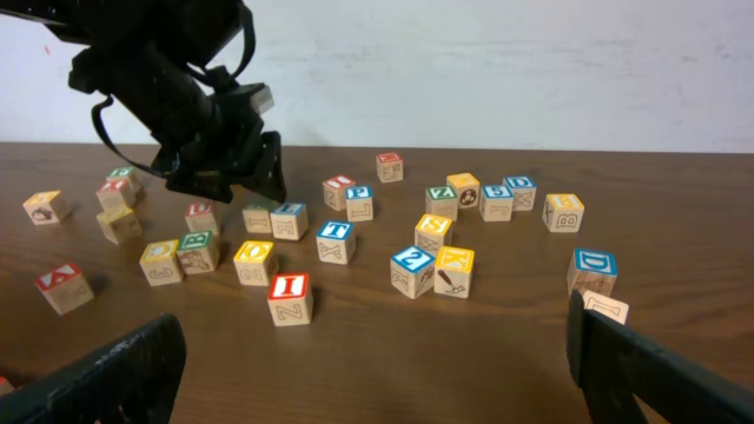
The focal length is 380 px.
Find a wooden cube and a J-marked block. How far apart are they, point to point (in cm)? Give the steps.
Wooden cube: pixel (64, 286), depth ≈ 33.0 cm
J-marked block: pixel (45, 206), depth ≈ 46.0 cm
Difference in the image plane ≈ 14.7 cm
Depth difference = 46.0 - 33.0 = 13.0 cm
Total distance = sqrt(difference in the image plane^2 + depth difference^2) = sqrt(14.7^2 + 13.0^2) = 19.6 cm
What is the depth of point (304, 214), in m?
0.414
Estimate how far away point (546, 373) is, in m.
0.265
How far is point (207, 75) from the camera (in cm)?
35.9
